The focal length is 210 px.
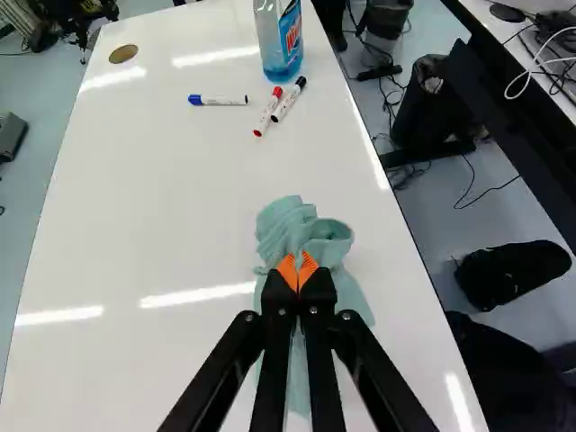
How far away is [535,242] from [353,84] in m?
1.42

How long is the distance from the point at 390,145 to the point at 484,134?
20.73 inches

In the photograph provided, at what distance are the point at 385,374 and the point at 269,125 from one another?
41.2 cm

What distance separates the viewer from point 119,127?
42.1 centimetres

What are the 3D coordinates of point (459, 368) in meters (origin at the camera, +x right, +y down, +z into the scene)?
(0.193, 0.171, 0.249)

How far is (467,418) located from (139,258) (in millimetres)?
462

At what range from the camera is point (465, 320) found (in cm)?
84.4

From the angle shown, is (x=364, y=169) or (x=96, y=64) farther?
(x=96, y=64)

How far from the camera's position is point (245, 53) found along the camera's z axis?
0.49m

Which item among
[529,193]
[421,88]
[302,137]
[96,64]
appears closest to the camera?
[302,137]

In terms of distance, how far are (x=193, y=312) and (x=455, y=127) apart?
146.7cm

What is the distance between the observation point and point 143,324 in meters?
0.28

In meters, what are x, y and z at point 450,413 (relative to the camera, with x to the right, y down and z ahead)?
(0.172, 0.212, 0.233)

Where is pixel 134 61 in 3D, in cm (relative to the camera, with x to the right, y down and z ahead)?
(-39.4, -39.7, 50.6)

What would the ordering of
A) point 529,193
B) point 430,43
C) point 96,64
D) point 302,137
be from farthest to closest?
point 430,43 → point 529,193 → point 96,64 → point 302,137

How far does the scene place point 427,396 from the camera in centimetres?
24.0

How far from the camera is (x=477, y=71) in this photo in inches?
21.68

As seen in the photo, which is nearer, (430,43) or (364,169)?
(364,169)

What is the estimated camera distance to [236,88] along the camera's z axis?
44.9 centimetres

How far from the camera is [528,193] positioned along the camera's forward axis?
116.4 cm

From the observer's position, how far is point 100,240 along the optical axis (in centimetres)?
32.8

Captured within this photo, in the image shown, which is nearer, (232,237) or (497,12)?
(232,237)

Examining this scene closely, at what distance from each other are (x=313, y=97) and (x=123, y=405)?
0.56m
